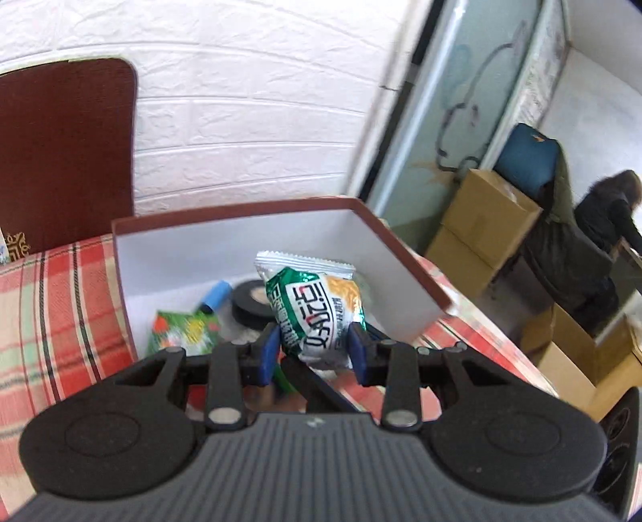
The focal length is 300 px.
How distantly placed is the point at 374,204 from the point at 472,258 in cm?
61.8

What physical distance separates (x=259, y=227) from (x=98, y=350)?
0.217 metres

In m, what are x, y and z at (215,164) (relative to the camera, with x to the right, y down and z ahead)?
(-0.155, -0.154, 0.445)

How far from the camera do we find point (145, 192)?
38.8cm

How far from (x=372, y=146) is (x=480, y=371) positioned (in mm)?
646

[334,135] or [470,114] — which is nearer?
[334,135]

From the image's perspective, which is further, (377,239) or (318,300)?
(377,239)

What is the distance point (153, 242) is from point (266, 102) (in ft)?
0.998

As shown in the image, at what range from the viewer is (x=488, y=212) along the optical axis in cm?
101.8

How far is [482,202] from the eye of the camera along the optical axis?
102.7cm

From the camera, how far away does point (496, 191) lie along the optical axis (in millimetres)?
969

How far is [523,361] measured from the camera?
37.4 centimetres

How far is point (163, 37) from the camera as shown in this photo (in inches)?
10.15

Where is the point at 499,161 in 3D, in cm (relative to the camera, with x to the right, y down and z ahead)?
(93.7, -49.4, 122.4)

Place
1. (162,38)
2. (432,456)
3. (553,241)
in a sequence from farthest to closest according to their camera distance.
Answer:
(553,241) → (162,38) → (432,456)

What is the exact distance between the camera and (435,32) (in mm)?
511

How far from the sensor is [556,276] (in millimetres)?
1149

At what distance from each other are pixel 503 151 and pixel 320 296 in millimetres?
1520

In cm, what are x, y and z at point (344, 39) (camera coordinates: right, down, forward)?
(5.8, -39.1, 42.5)

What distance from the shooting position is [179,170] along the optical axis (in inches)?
16.06

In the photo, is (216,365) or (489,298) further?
(489,298)

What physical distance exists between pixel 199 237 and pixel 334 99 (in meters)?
0.395

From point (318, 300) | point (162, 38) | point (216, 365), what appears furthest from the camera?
point (162, 38)
